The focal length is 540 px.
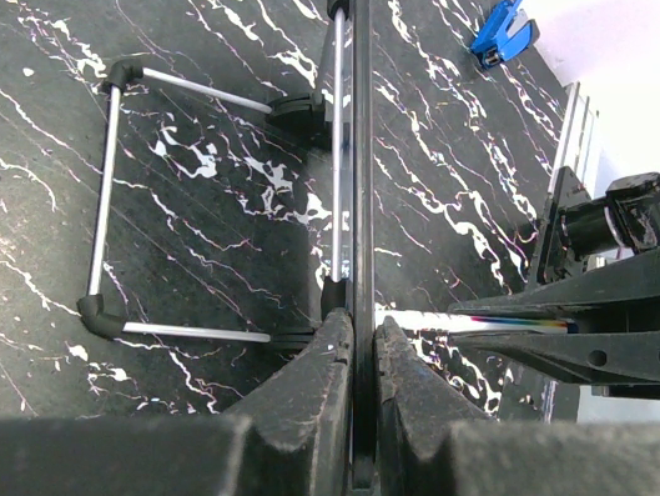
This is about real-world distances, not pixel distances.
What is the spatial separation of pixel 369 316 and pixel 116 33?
0.273 m

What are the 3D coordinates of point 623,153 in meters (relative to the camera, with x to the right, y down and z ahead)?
(0.473, -0.153, 0.833)

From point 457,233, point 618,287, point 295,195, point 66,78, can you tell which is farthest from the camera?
point 457,233

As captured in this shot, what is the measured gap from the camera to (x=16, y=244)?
0.262m

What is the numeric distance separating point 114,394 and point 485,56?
0.526m

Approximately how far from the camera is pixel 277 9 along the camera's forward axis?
1.370 ft

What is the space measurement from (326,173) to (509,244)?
239mm

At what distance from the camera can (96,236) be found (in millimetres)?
285

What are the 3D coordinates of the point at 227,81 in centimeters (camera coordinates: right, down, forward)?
(-6.7, -11.1, 36.8)

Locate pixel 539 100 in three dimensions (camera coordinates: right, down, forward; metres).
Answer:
(0.275, -0.192, 0.687)

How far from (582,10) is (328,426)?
790mm

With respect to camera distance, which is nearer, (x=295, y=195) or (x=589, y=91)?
(x=295, y=195)

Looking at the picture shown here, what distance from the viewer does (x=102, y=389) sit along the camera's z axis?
10.55 inches

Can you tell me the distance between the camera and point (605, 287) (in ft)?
0.803

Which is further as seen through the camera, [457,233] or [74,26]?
[457,233]

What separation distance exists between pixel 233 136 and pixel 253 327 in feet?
0.409

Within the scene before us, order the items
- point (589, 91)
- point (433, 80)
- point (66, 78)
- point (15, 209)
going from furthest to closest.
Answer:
point (589, 91), point (433, 80), point (66, 78), point (15, 209)

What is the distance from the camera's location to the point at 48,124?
286 mm

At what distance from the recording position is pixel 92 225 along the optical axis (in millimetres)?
286

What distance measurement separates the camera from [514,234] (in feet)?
1.812

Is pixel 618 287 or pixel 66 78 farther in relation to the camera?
pixel 66 78

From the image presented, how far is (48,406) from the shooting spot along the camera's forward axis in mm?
252

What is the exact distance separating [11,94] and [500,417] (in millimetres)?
420
